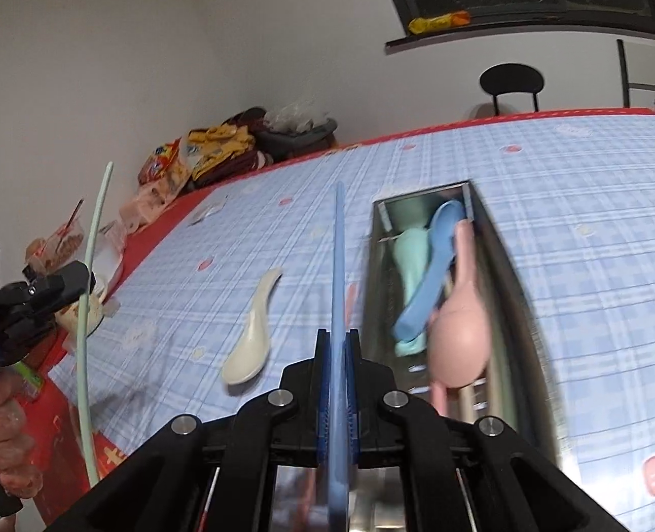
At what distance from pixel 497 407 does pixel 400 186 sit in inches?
12.07

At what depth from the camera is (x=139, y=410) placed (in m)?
0.236

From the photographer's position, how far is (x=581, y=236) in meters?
0.199

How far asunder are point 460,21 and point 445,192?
3.567 ft

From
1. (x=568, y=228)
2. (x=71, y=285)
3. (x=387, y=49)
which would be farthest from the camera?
(x=387, y=49)

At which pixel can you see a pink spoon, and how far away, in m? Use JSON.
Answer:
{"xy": [460, 331], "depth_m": 0.163}

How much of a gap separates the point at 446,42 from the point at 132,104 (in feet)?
3.880

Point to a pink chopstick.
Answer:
[350,296]

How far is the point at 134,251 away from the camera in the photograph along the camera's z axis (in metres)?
0.638

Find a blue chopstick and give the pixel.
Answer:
(337, 264)

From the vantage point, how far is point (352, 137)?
1300 millimetres

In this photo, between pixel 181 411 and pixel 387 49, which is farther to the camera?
pixel 387 49

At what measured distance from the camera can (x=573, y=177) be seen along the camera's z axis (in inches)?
10.24

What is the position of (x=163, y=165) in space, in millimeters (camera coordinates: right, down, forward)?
(-498, -299, 817)

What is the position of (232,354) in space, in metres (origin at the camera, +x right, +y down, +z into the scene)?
(-0.075, 0.070, 0.232)

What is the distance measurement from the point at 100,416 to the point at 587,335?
44.0 centimetres

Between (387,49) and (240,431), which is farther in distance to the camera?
(387,49)

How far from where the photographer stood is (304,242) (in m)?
0.361

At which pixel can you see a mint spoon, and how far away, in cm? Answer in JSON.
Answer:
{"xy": [412, 264], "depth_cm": 23.8}

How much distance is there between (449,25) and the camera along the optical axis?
84.9 centimetres

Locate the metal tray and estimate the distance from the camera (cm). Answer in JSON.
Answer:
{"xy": [504, 275], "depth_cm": 17.1}

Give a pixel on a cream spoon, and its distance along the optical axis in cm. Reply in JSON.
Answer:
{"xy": [252, 335], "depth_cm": 24.5}

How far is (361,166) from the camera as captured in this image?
0.489m
